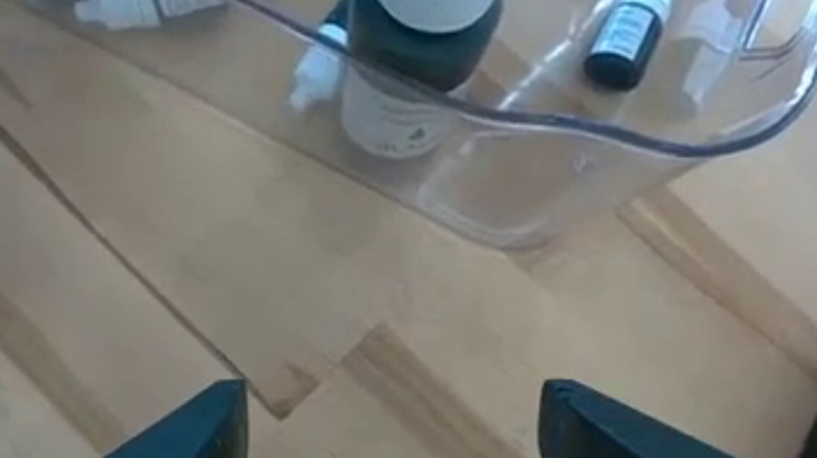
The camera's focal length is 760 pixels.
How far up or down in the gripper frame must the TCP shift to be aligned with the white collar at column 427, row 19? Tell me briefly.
Moving 54 mm up aligns it.
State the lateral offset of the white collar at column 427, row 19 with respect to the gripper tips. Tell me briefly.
Something like 8 mm right.
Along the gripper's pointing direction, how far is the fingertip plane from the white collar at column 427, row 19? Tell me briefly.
Approximately 79 mm.
